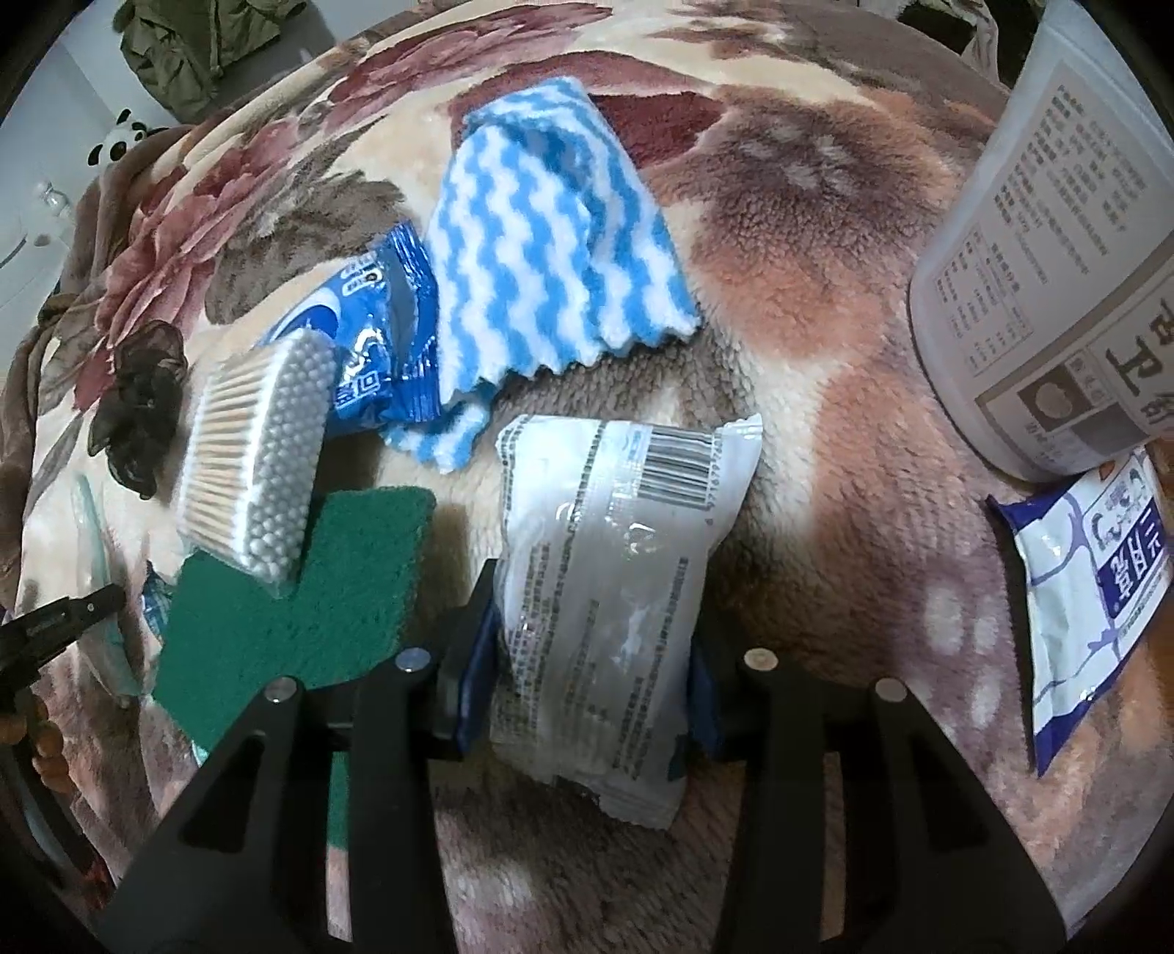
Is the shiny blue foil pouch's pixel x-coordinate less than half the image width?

yes

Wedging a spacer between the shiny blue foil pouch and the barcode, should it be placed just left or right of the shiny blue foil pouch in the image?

right

